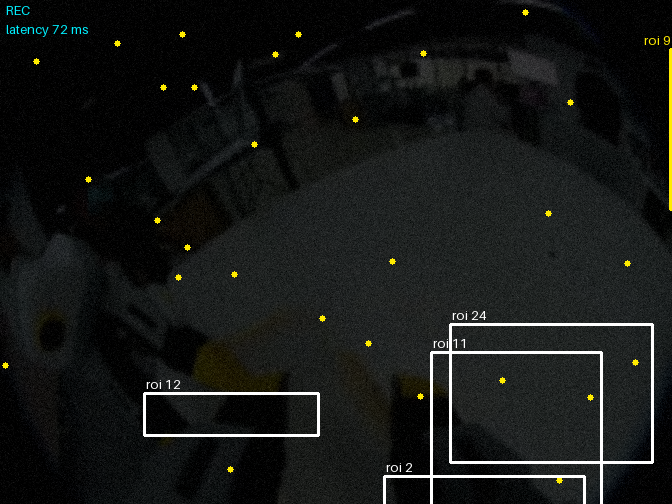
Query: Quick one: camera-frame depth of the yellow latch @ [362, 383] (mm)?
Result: Approximately 179 millimeters
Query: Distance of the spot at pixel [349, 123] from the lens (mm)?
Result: Approximately 4152 millimeters
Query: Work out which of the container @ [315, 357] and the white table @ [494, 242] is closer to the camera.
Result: The container
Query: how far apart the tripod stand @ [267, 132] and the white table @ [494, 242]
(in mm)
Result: Approximately 683 millimeters
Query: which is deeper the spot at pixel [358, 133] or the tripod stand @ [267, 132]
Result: The spot at pixel [358, 133]
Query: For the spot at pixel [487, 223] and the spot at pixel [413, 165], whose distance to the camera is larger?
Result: The spot at pixel [413, 165]
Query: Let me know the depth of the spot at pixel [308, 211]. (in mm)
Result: Approximately 421 millimeters
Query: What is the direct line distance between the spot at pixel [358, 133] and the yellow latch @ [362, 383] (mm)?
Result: Approximately 4361 millimeters
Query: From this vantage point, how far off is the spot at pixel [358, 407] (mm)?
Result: Approximately 164 millimeters
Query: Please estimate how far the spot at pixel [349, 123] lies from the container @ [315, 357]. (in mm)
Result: Approximately 5145 millimeters
